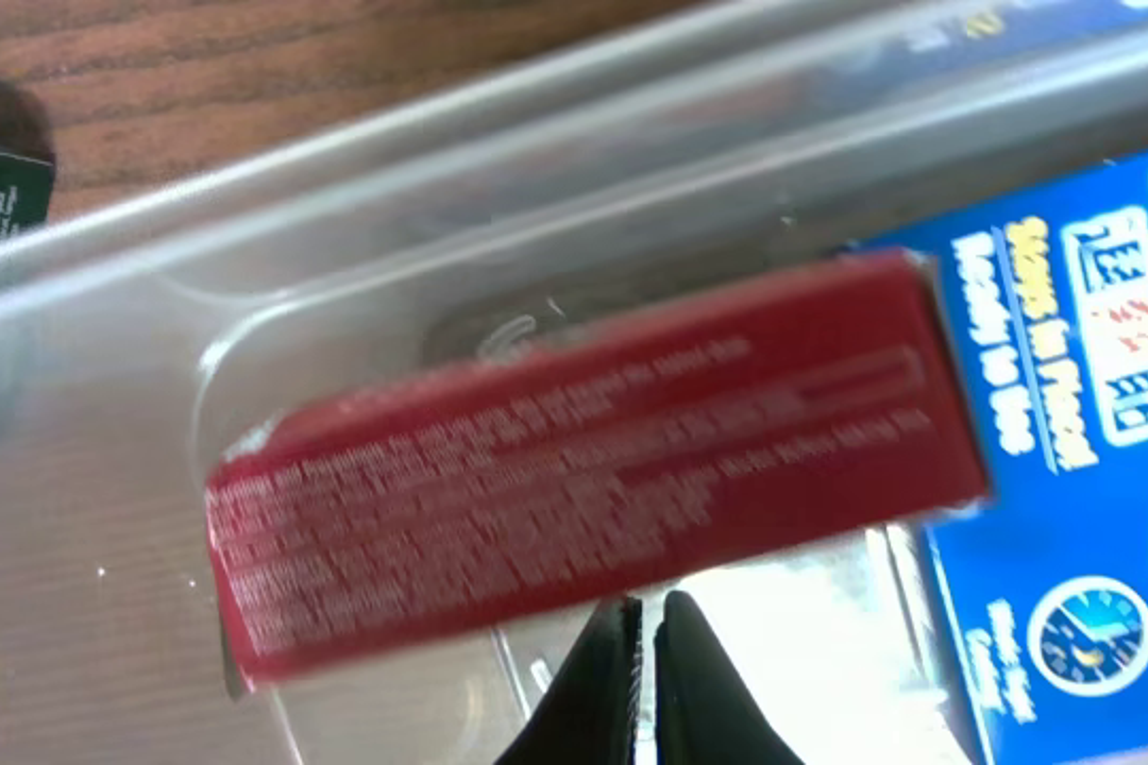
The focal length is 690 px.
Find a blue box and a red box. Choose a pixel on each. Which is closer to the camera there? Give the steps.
Blue box: pixel (1121, 576), depth ≈ 11.7 cm
Red box: pixel (479, 496), depth ≈ 7.4 cm
Depths: 7.4 < 11.7
Closer to the camera: red box
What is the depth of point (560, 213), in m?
0.144
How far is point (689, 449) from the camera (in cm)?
7.1
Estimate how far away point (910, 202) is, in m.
0.138
